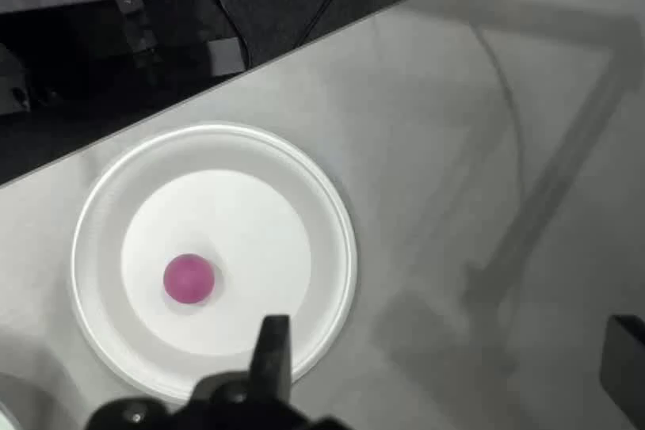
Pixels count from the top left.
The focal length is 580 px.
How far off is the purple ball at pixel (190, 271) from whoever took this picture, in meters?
0.440m
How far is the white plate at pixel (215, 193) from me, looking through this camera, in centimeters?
47.0cm
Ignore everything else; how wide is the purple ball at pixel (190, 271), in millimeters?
38mm
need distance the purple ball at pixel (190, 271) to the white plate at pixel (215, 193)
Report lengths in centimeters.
7.0cm
